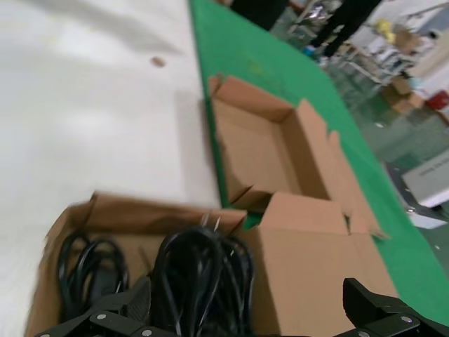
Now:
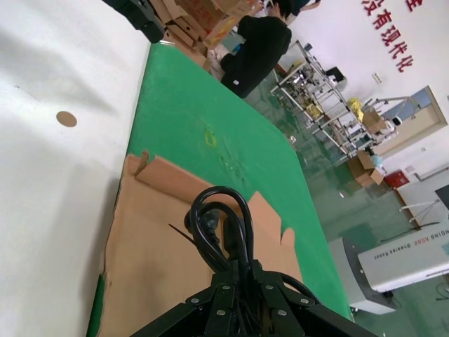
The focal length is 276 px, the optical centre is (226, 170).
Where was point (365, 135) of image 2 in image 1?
[399, 58]
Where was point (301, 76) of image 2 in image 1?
[320, 7]
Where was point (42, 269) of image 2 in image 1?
[181, 150]
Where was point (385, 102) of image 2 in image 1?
[417, 16]
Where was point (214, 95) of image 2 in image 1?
[248, 33]
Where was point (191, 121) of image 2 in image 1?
[237, 56]
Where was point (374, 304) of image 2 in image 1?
[424, 218]
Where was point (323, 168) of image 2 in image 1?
[355, 103]
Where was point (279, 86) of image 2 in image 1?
[298, 24]
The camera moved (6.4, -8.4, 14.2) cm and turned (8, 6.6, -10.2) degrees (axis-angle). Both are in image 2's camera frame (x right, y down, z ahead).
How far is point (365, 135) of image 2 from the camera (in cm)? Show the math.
Match in image 1: (399, 58)
Lens distortion: small
With the camera's turn undone = (399, 58) rotated by (-8, -6.6, 10.2) degrees = (364, 132)
Parallax in y = 132 - 135 = -3 px, too small to triangulate
Depth by eye ≈ 519.1 cm
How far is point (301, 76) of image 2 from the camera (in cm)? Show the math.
Match in image 1: (320, 7)
Lens distortion: small
With the camera's turn undone = (320, 7) rotated by (-8, -6.6, 10.2) degrees = (302, 74)
Parallax in y = 74 - 76 = -2 px, too small to triangulate
Depth by eye ≈ 466.5 cm
